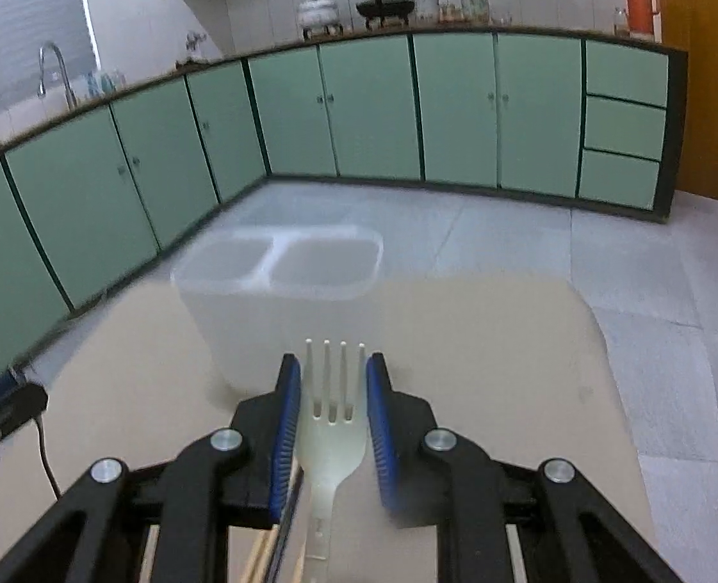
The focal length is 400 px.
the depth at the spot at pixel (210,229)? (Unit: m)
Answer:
1.752 m
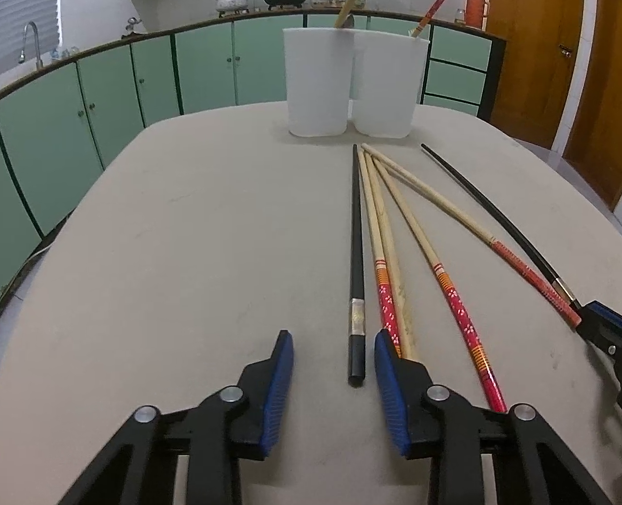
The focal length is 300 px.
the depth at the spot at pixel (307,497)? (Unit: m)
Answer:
0.078 m
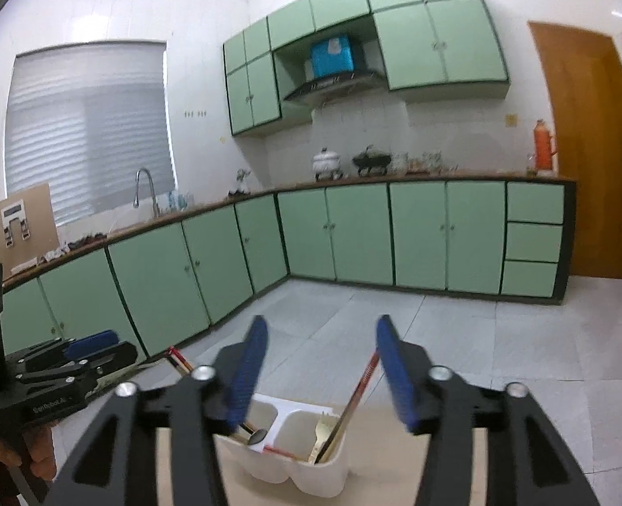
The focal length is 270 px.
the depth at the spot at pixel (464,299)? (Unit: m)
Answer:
1.503 m
